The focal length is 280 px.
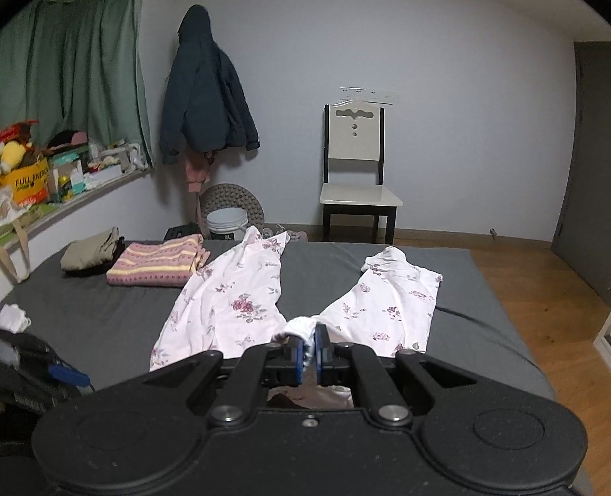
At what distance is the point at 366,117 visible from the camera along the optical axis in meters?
1.523

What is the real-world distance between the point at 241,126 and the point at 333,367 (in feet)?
5.502

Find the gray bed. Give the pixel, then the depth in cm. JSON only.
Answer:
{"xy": [96, 317], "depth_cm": 47.7}

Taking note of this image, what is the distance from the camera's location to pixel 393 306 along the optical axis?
0.504 meters

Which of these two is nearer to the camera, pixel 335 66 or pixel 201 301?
pixel 201 301

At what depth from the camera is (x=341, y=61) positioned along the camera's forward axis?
1386mm

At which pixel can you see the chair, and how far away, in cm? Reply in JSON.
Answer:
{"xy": [357, 168], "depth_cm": 169.3}

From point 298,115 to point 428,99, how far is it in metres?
0.849

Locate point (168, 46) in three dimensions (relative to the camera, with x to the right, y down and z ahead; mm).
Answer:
(-911, -1384, 1214)

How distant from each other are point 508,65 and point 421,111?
0.871 meters

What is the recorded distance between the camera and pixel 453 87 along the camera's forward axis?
1.403m

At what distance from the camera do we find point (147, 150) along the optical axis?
127.1cm

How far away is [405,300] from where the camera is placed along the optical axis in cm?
51.6

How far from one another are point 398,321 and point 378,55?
1666 millimetres

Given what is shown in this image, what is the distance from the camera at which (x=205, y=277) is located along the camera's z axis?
1.927 feet

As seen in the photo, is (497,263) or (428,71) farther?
(497,263)

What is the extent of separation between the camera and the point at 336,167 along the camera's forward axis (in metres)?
1.698

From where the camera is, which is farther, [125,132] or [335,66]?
[335,66]

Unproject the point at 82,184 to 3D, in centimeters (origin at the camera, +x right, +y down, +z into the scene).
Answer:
(-100.5, -34.4, 89.1)
